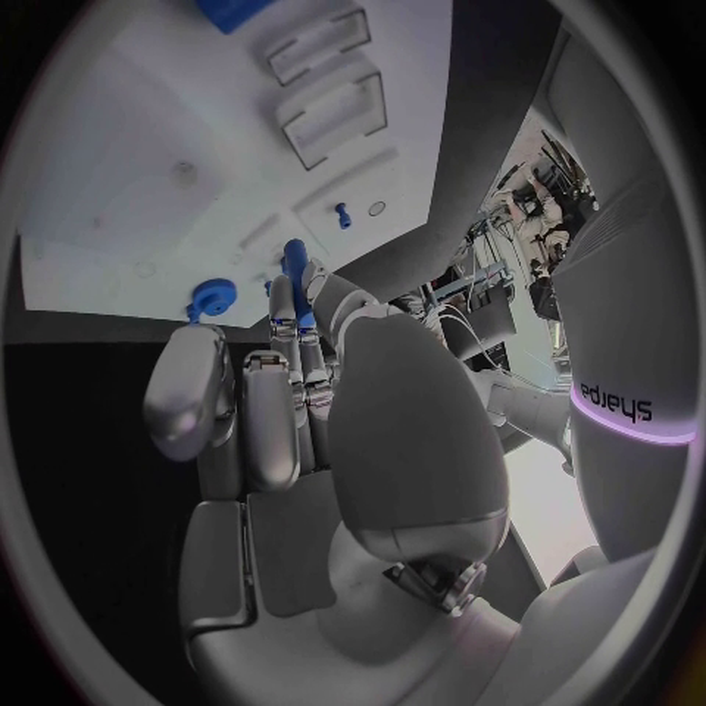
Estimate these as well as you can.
Q1. What's the z-distance of the spot at 315,247 from the camera? (Unit: millimetres) Digits only.
A1. 249

Q2. Which has the larger depth value, the spot at 175,271 or the spot at 408,183?
A2. spot at 408,183

Q3. Is the spot at 264,175 more than 200 millimeters from where the picture was taken? (yes/no)
A3. no

Q4. what is distance of the spot at 369,225 to the camera
(Unit: millimetres) Digits only.
A4. 248

